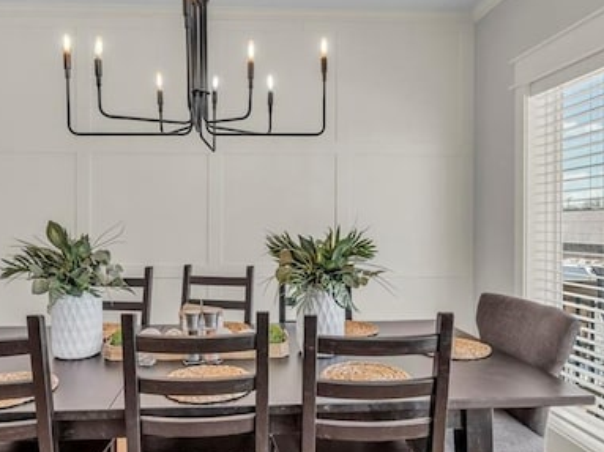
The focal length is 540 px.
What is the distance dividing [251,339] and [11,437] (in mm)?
683

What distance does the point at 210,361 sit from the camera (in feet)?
6.16

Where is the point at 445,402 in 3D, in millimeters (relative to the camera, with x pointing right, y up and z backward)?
(382, -476, -1504)

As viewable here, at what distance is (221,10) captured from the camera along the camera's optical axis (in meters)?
3.52

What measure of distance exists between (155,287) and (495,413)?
2211 mm

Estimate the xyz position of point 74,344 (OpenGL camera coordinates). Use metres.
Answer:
(-0.82, -0.43, -1.90)

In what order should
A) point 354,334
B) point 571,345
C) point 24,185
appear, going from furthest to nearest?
point 24,185 > point 354,334 > point 571,345

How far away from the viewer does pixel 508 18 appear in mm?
3334

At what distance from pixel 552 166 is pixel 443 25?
1.31m

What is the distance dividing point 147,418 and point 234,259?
2.17 m

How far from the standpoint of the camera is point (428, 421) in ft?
5.01

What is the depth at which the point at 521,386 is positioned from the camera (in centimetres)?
170

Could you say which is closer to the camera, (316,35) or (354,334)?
(354,334)

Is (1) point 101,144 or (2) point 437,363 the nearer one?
(2) point 437,363

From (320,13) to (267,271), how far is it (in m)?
1.75

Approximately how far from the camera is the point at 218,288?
11.9ft

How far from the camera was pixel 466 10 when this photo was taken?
12.1ft

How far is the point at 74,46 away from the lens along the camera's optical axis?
11.3ft

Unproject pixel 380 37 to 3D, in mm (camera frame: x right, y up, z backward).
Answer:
(516, 1265, -3700)

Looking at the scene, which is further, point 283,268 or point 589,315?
point 589,315

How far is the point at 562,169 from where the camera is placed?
2.93 m

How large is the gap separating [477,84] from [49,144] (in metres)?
2.85

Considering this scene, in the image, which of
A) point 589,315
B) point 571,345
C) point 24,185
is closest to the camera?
point 571,345
